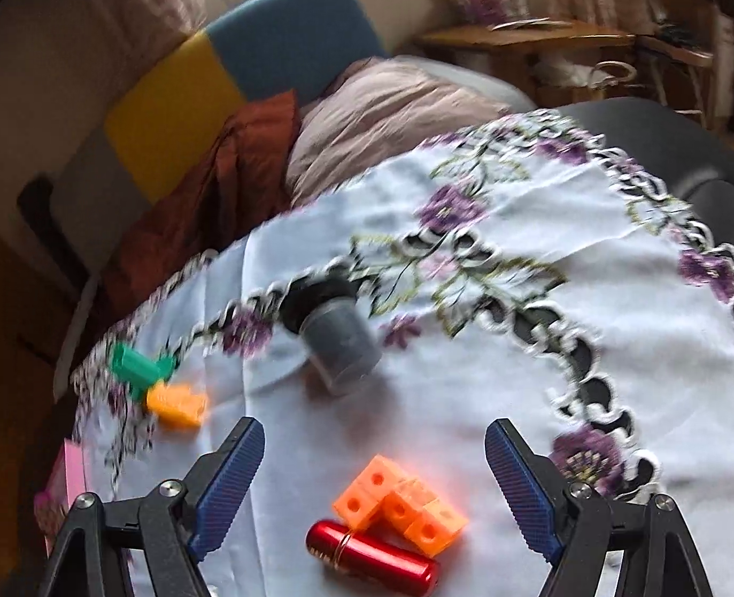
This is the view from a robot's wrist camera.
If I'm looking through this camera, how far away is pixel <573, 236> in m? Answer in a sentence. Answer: Measured from the camera, pixel <573, 236> is 0.210 metres away.
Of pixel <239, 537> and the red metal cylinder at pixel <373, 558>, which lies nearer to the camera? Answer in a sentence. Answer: In this photo, of pixel <239, 537> and the red metal cylinder at pixel <373, 558>, the one closer to the camera is the red metal cylinder at pixel <373, 558>.
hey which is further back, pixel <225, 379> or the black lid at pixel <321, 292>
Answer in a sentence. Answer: Of the two, pixel <225, 379> and the black lid at pixel <321, 292>, the farther is pixel <225, 379>.
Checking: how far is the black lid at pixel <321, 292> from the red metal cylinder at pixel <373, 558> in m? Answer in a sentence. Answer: A straight line from the black lid at pixel <321, 292> to the red metal cylinder at pixel <373, 558> would be 0.155 metres long.
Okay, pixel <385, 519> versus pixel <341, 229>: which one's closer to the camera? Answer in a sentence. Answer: In the comparison between pixel <385, 519> and pixel <341, 229>, the closer to the camera is pixel <385, 519>.
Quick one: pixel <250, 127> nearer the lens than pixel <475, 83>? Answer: No.
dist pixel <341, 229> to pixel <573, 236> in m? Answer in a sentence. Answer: The straight-line distance between pixel <341, 229> and pixel <573, 236> is 0.207 metres.
